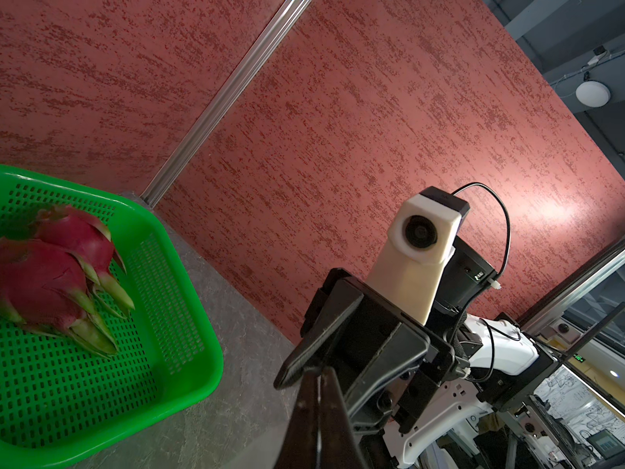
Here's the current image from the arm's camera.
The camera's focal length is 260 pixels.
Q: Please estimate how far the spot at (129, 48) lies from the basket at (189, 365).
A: Roughly 46.6 centimetres
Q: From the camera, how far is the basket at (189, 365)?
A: Roughly 42.0 centimetres
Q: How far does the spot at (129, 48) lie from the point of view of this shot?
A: Roughly 40.5 centimetres
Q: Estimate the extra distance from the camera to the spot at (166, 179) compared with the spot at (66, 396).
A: Roughly 42.2 centimetres
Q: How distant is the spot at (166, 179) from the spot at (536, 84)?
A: Roughly 100.0 centimetres
